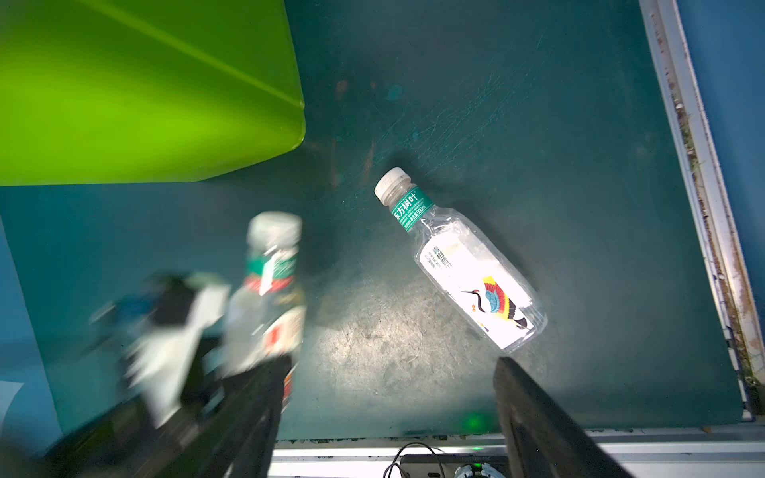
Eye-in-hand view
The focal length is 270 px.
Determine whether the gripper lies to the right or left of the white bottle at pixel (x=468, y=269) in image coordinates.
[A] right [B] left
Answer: [B] left
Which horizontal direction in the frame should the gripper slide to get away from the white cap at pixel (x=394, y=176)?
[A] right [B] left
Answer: [B] left
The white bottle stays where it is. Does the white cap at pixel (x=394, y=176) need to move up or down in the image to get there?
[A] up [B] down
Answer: [B] down
